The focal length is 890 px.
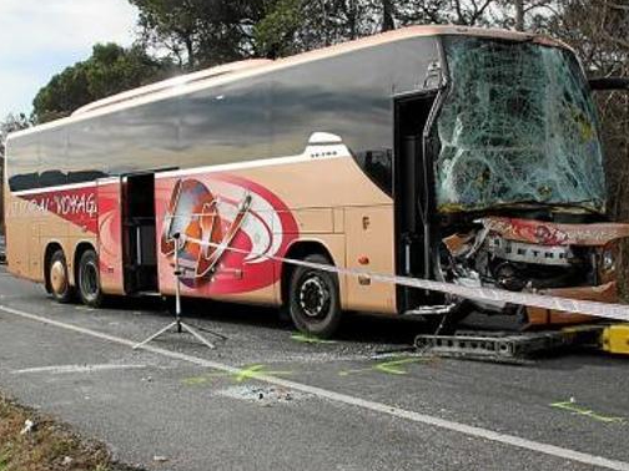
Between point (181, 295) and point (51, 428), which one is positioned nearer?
point (51, 428)

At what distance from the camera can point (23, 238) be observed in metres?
18.9

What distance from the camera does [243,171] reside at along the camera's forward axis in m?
11.9

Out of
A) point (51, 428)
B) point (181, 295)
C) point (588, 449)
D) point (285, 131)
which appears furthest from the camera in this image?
point (181, 295)

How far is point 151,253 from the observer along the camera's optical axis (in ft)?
48.1

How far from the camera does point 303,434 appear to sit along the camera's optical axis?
624cm

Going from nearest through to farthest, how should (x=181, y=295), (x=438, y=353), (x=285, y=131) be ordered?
(x=438, y=353) → (x=285, y=131) → (x=181, y=295)

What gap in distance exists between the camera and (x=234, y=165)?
12098mm

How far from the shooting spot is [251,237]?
38.8ft

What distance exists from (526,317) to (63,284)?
10646mm

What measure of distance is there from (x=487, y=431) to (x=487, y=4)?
80.3ft

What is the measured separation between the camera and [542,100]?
31.8 feet

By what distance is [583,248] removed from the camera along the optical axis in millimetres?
9556

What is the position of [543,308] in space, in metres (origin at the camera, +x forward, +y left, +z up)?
(8.70, -2.20, -0.70)

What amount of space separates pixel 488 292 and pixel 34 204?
39.9 ft

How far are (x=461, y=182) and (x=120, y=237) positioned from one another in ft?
24.6

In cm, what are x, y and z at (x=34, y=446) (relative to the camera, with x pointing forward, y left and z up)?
(633, 200, -151)

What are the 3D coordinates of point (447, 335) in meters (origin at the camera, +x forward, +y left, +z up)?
(9.32, -1.37, -1.04)

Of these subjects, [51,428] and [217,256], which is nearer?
[51,428]

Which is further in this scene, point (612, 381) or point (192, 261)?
point (192, 261)

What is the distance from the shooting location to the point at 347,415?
22.0 ft

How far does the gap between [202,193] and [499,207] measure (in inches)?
197

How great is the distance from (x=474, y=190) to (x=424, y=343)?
169cm
